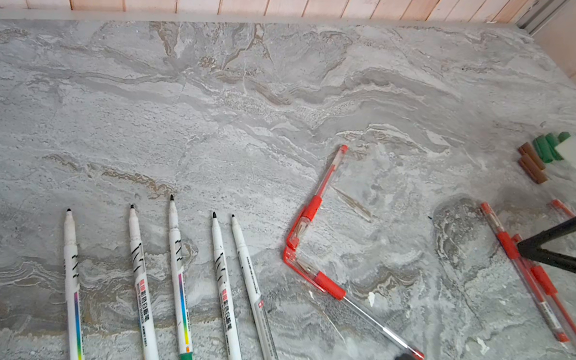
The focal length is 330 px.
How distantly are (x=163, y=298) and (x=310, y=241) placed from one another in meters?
0.150

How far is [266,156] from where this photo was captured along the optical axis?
36.3 centimetres

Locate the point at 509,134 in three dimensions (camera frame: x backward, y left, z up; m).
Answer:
(-0.557, -0.323, 0.062)

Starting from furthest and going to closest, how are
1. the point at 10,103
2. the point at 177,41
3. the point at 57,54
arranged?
the point at 177,41 → the point at 57,54 → the point at 10,103

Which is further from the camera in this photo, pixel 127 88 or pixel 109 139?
pixel 127 88

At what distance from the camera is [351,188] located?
387mm

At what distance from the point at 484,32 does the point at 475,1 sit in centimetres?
6.0

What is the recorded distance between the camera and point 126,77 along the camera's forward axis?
34.3 centimetres

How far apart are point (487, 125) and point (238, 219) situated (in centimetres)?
42.8

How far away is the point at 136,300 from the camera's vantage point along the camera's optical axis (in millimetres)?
242

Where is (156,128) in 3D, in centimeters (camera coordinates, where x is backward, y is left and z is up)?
(-32.6, 14.0, 5.1)

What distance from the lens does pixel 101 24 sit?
36.5 centimetres

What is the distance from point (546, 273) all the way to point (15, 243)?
1.818 ft

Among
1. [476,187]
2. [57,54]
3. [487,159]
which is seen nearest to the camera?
[57,54]

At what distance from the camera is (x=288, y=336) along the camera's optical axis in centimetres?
27.9

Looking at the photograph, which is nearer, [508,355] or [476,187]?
[508,355]

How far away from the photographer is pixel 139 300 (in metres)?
0.237

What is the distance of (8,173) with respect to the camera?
24.7cm

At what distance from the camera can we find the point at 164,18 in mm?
415

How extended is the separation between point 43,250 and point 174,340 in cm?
12.6

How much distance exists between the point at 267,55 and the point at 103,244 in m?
0.311

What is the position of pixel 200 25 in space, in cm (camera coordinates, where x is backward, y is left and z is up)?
(-42.8, 12.0, 19.3)

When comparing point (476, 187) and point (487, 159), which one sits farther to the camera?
point (487, 159)
